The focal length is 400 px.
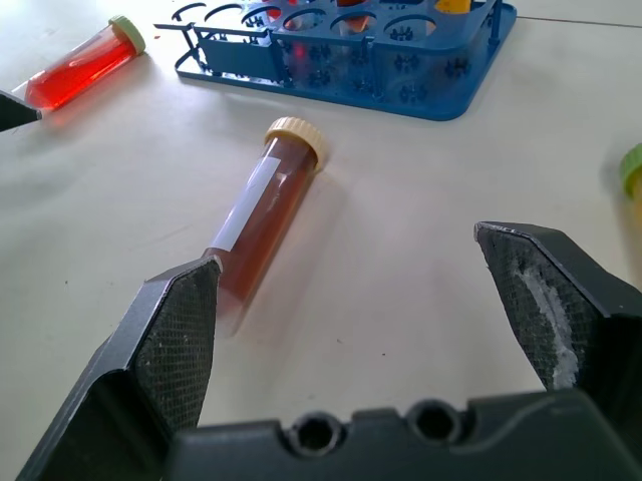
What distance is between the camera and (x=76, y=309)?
19.3 cm

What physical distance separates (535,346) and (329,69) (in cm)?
22.2

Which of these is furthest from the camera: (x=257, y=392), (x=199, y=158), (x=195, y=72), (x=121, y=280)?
(x=195, y=72)

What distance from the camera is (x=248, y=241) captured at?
0.179 metres

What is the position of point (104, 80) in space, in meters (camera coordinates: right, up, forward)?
(-0.175, 0.132, 0.327)

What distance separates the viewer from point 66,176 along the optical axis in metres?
0.257

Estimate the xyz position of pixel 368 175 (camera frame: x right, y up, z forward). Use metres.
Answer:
(0.028, 0.034, 0.211)

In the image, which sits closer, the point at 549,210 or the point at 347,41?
the point at 549,210

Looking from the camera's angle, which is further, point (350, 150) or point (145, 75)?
point (145, 75)

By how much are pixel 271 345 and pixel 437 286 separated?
0.239ft

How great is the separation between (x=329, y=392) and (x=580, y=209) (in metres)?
0.134

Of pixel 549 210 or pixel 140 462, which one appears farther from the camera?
pixel 549 210

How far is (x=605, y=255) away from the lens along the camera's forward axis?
15.8cm

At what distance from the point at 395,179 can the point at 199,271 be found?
14.0 cm

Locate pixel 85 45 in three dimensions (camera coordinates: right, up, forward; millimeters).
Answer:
(-197, 166, 337)

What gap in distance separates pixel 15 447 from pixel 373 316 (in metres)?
0.155

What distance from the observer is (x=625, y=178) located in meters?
0.166

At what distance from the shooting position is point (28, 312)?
19.7 centimetres

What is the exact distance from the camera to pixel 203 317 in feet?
0.291

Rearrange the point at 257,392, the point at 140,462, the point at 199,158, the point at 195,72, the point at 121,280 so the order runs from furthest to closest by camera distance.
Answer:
the point at 195,72 > the point at 199,158 > the point at 121,280 > the point at 257,392 > the point at 140,462

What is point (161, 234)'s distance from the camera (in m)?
0.211

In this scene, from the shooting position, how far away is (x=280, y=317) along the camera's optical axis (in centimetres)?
17.0

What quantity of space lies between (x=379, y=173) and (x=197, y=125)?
0.136m
